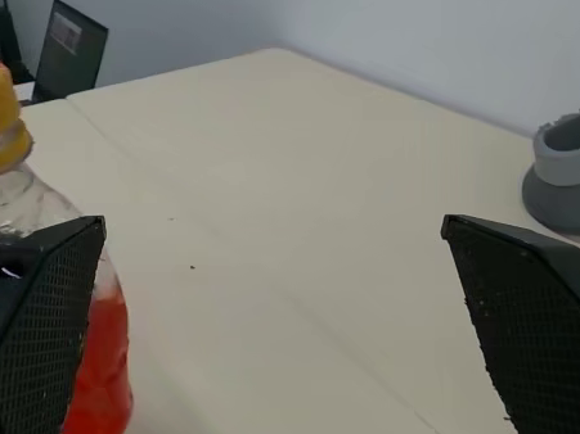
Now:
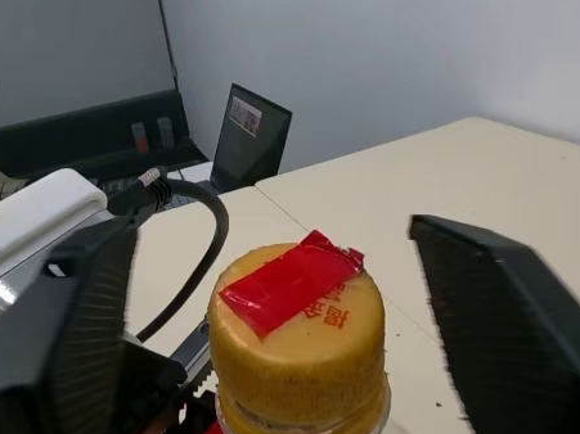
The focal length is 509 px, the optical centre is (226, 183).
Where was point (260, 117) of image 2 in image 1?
[79, 34]
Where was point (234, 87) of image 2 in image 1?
[56, 3]
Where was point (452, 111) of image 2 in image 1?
[260, 41]
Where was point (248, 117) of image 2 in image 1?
[69, 34]
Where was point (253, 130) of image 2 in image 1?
[73, 47]
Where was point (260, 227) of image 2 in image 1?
[64, 135]
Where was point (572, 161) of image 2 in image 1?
[343, 86]
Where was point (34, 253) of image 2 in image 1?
out of view
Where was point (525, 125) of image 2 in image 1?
[315, 56]
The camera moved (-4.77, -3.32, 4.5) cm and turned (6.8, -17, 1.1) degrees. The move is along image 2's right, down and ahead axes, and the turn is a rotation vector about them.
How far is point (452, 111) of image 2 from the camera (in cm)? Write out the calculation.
Match in image 1: (260, 41)
Lens distortion: small
Without the rotation = (260, 41) rotated by (-6.8, 17, -1.1) degrees = (414, 96)
Shift in x = 414 − 452 = -38 px
Pixels from centre = 414 − 226 = 188 px
Depth = (focal length × move right − pixels from centre × move ahead) ÷ shift = (509 × (-4.77) − 188 × 4.5) ÷ (-38) = (-2427.93 − 846) ÷ (-38) = -3273.93 ÷ (-38) = 86.2 cm
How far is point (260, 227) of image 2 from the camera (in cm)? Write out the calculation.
Match in image 1: (64, 135)
Lens distortion: small
Without the rotation = (64, 135) rotated by (-6.8, 17, -1.1) degrees = (220, 198)
Shift in x = 220 − 260 = -40 px
Pixels from centre = 220 − 226 = -6 px
Depth = (focal length × move right − pixels from centre × move ahead) ÷ shift = (509 × (-4.77) − (-6) × 4.5) ÷ (-40) = (-2427.93 − (-27)) ÷ (-40) = -2400.93 ÷ (-40) = 60.0 cm
